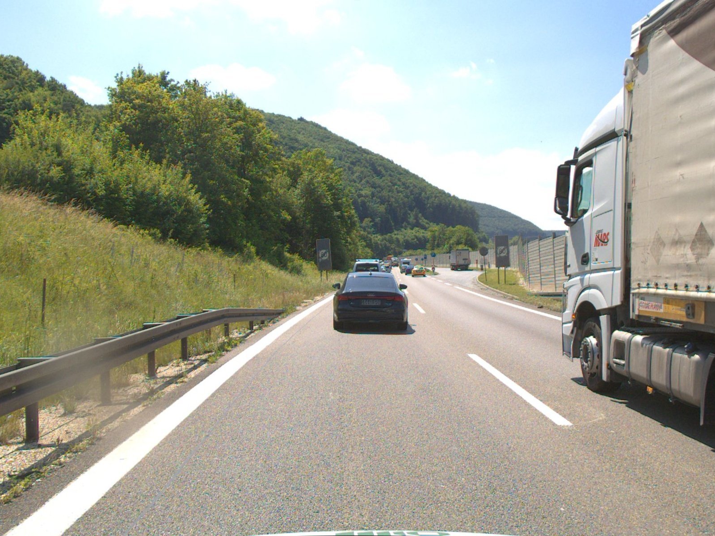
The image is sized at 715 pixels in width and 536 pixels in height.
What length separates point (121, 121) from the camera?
167ft

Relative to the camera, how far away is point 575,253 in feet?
33.1

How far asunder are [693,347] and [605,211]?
103 inches

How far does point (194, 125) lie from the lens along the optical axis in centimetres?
5266

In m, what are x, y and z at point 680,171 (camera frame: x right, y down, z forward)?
(3.09, -0.88, 6.92)

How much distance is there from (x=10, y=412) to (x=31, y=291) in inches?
426

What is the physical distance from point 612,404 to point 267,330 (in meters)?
10.6

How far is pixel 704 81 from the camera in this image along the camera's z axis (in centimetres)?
651

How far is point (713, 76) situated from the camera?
6333 mm

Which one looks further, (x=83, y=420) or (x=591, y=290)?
(x=591, y=290)

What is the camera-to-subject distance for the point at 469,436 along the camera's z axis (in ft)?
21.8

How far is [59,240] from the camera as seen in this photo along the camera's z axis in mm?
20518

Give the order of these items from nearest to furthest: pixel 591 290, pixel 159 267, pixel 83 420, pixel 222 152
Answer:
pixel 83 420 < pixel 591 290 < pixel 159 267 < pixel 222 152

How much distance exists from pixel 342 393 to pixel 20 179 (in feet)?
101

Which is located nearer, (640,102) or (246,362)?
(640,102)

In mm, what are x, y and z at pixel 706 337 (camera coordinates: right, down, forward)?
(3605, 689, 7480)

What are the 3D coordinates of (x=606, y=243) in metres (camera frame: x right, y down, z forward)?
(3.09, -0.29, 8.98)

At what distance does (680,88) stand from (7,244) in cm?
1466

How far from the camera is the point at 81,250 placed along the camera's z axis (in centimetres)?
2114

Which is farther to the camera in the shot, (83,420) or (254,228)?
(254,228)

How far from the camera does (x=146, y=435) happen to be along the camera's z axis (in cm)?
661

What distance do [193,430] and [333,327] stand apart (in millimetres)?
11761

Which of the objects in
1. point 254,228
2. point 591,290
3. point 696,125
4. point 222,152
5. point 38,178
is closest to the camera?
point 696,125
